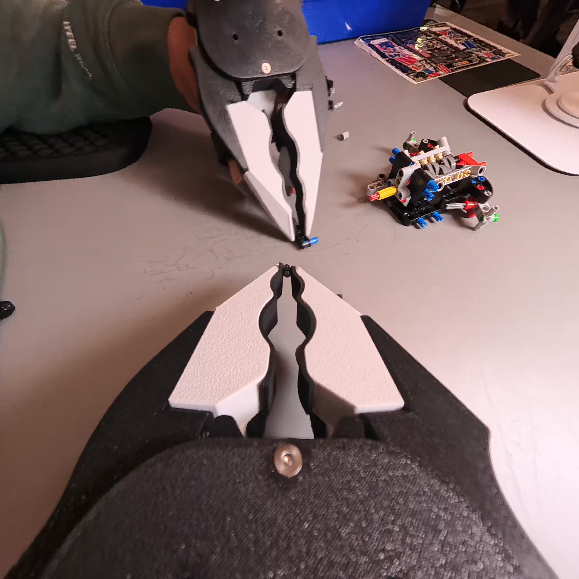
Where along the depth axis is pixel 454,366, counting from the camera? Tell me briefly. The range from the camera to pixel 454,366 is 160 mm.
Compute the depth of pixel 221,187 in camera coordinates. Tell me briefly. Looking through the camera, pixel 221,187 is about 247 mm away.
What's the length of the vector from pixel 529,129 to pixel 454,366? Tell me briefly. Measured in 3D, the distance from pixel 529,129 to pixel 454,366 is 309 mm.
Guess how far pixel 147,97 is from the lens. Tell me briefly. Pixel 147,97 sits 231 mm from the camera.
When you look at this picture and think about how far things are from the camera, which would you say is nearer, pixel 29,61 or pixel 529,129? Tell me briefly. From the camera's viewpoint, the closer of pixel 29,61 and pixel 529,129 is pixel 29,61.
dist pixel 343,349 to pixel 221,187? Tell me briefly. The distance separating pixel 343,349 and pixel 221,187 is roughly 225 mm.
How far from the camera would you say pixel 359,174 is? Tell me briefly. The depth of pixel 359,174 is 253 mm.
